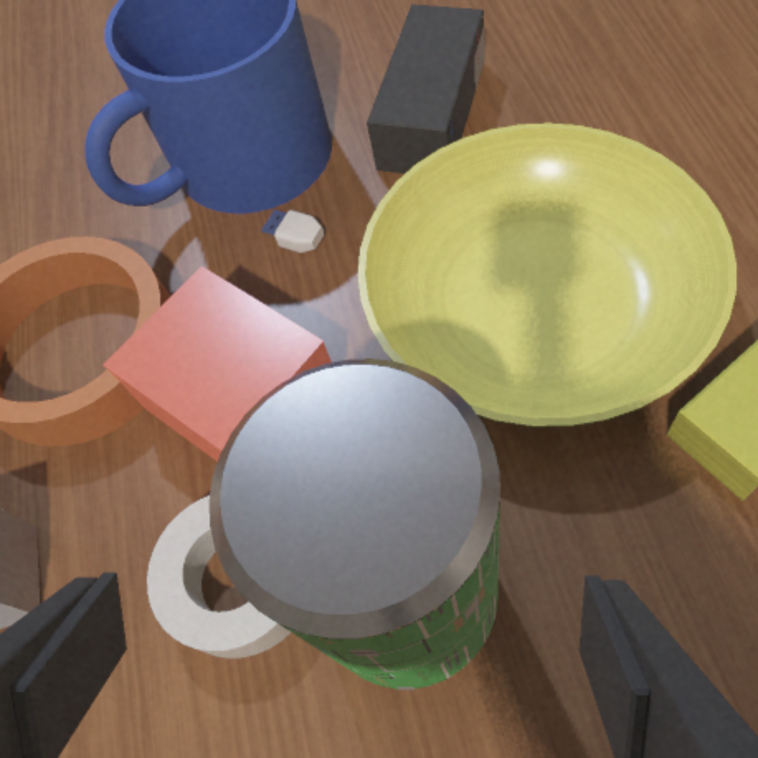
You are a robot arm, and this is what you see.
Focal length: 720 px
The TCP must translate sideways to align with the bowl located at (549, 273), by 67 millimetres right.
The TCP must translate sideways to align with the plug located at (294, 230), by 50 millimetres left.
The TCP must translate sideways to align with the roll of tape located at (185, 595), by 74 millimetres left.
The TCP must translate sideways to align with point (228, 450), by 34 millimetres left.
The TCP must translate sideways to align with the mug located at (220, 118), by 76 millimetres left.
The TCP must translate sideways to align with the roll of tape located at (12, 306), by 179 millimetres left.
